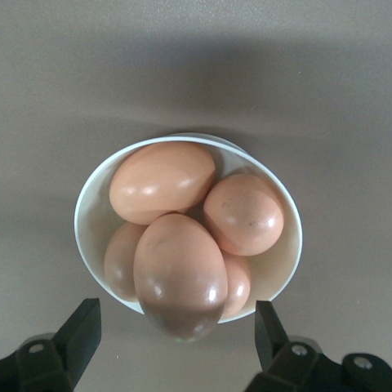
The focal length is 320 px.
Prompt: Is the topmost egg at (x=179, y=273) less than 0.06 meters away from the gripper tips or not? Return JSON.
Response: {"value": true}

